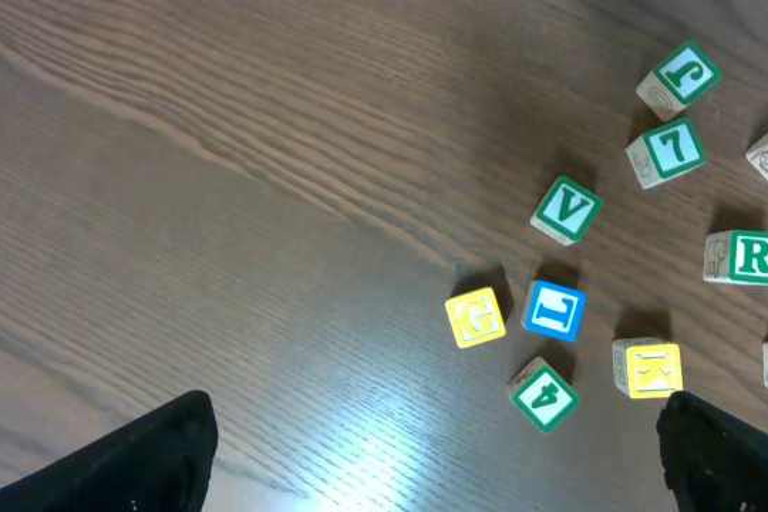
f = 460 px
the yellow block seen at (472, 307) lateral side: right
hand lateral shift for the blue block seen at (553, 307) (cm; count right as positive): 7.2
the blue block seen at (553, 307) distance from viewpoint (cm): 27.1
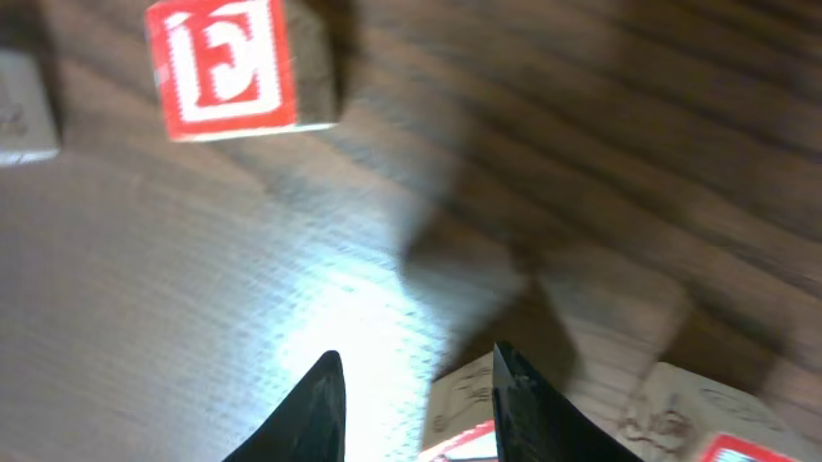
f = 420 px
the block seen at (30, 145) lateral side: left
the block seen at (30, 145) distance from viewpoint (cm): 12.3
